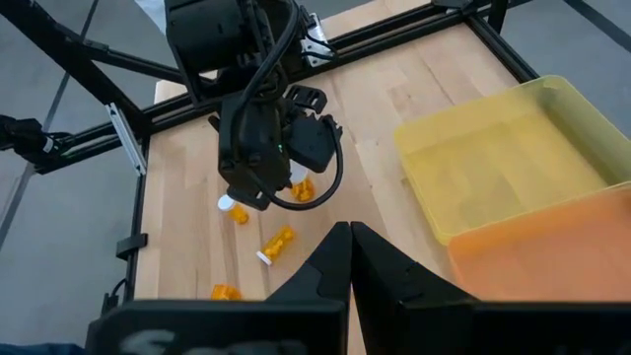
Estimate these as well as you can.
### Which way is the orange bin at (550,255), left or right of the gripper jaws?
Right.

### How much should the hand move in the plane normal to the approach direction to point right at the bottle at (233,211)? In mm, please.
Left 142 millimetres and down 167 millimetres.

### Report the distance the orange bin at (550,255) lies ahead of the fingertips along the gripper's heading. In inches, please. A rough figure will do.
9 inches.

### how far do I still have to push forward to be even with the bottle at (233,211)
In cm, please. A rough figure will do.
35 centimetres.

